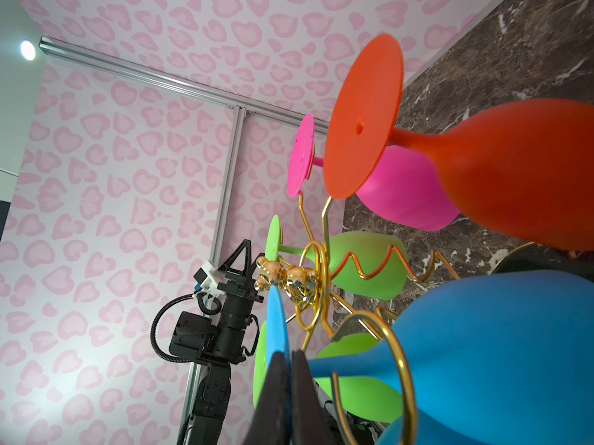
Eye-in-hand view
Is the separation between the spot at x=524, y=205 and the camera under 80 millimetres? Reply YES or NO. NO
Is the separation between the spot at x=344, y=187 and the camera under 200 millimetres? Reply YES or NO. YES
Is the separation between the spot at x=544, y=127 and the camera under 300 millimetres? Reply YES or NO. YES
